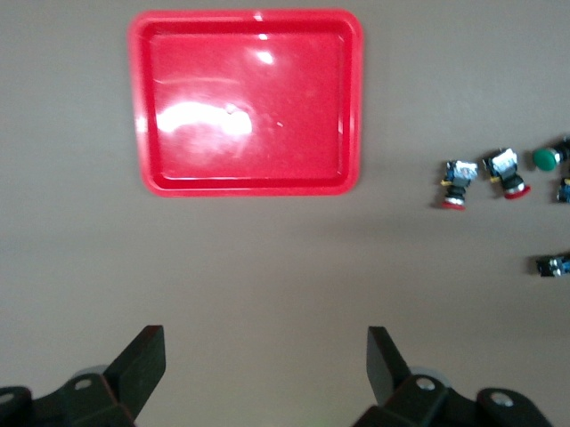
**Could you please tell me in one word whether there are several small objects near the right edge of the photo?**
Yes

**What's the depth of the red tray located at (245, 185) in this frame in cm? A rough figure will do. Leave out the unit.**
54

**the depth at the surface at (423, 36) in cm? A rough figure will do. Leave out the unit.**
52

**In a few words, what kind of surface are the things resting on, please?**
A plain, smooth grey surface

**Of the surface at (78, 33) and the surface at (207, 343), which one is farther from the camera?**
surface at (207, 343)

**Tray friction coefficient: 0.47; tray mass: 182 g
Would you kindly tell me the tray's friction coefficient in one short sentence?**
The tray's friction coefficient is 0.47.

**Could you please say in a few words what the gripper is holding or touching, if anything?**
Nothing; it's open and empty

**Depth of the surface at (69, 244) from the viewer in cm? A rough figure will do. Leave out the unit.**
57

